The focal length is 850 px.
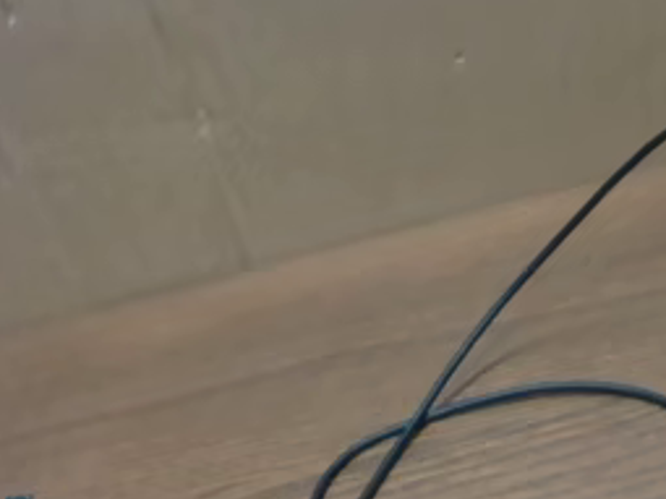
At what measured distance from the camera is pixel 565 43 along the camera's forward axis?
0.57 m

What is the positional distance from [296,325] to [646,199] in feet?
0.82

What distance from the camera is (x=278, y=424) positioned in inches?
18.33

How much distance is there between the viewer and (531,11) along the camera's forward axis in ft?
1.86

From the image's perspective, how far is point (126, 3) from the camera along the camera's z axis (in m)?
0.60

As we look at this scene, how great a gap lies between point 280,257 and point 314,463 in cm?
26.3

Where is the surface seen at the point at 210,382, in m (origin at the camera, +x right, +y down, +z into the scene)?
(-0.072, 0.081, 0.530)

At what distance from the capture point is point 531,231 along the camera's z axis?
0.57m

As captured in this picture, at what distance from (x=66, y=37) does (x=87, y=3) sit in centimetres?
2.9

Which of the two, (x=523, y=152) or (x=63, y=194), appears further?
(x=63, y=194)

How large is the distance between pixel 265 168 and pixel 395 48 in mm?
132

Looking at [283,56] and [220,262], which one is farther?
[220,262]

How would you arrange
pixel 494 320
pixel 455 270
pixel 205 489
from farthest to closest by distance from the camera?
pixel 455 270, pixel 494 320, pixel 205 489

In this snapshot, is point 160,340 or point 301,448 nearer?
point 301,448

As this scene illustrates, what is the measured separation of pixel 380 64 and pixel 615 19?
166 mm

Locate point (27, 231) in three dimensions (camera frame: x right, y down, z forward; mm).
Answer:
(-230, -14, 680)

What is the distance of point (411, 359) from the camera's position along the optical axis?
18.90 inches

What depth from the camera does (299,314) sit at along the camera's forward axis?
575mm

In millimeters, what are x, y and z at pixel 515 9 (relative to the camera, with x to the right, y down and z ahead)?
(127, -165, 569)

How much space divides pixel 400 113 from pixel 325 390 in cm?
22.4

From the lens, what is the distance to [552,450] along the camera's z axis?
0.38 meters

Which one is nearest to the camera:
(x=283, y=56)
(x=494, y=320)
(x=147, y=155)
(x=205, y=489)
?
(x=205, y=489)

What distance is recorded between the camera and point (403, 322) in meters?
0.52
